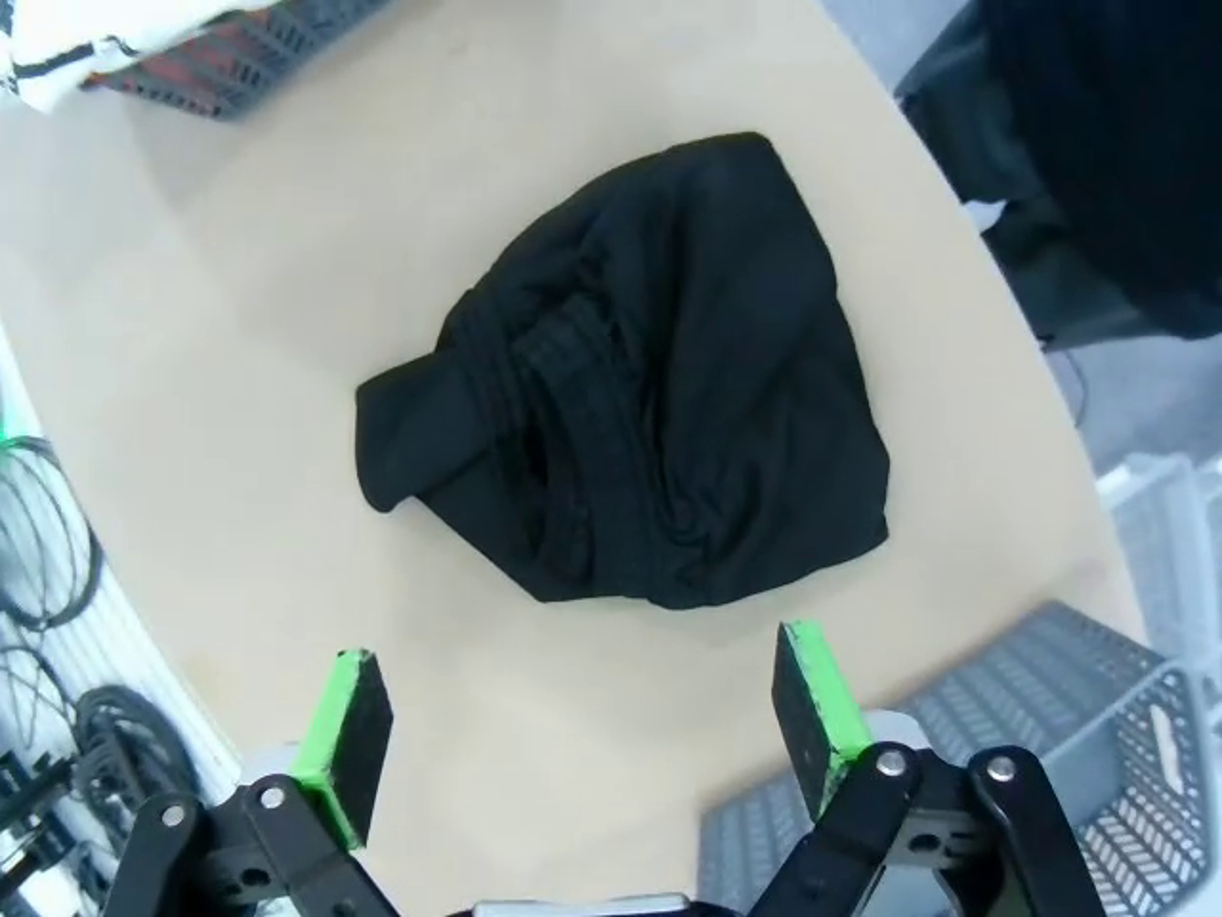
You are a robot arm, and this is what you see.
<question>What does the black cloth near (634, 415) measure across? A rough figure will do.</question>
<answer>about 267mm</answer>
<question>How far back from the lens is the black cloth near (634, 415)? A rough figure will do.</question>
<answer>about 326mm</answer>
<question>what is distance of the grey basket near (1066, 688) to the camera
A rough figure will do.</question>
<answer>about 293mm</answer>
